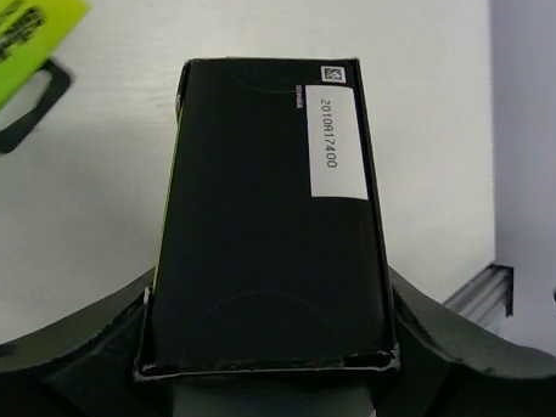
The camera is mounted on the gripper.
The spot at (230, 355) appears at a camera distance of 9 centimeters.
The extra depth of the spot at (414, 57) over the spot at (403, 317) is 47 centimeters.
Measured from the camera, the spot at (136, 367) is 9 centimeters away.
